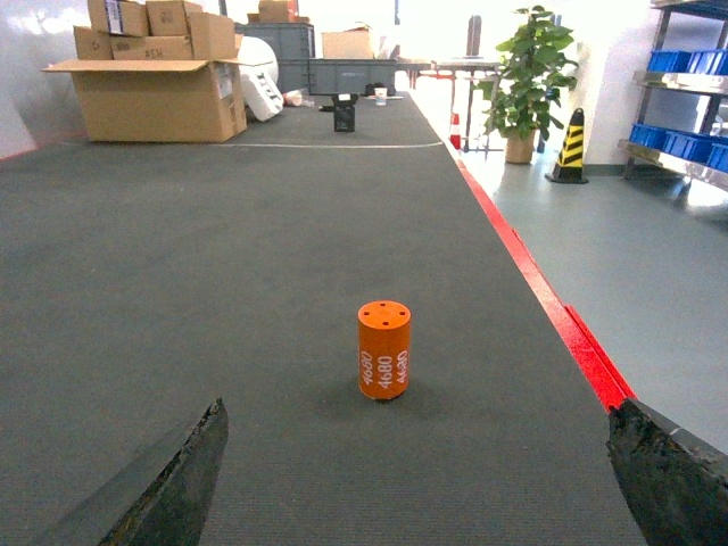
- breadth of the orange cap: 4cm
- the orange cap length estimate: 9cm
